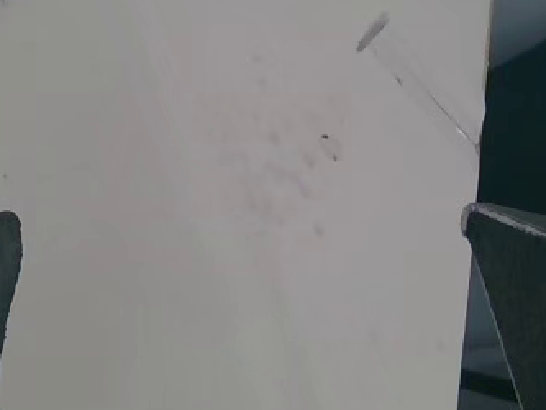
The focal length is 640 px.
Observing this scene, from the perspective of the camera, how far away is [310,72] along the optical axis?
0.36 meters

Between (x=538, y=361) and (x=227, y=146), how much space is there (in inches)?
8.33

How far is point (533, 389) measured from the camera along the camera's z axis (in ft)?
0.29

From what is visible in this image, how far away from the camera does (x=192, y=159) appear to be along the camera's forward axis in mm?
268

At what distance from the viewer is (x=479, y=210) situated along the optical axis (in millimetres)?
105

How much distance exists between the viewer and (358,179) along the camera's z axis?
355 millimetres

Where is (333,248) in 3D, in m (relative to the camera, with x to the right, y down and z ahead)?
(0.028, 0.021, 0.318)

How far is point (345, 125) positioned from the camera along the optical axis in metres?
0.36

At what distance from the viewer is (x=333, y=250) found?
1.044 feet

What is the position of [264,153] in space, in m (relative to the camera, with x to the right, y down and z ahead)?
(-0.005, -0.024, 0.304)

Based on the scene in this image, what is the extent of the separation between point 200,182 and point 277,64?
9.9 centimetres

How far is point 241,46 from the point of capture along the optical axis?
0.32 meters

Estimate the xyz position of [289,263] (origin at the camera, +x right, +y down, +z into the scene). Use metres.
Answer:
(0.006, 0.026, 0.291)

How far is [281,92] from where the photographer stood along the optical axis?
33.0cm

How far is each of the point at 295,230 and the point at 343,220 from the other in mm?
39
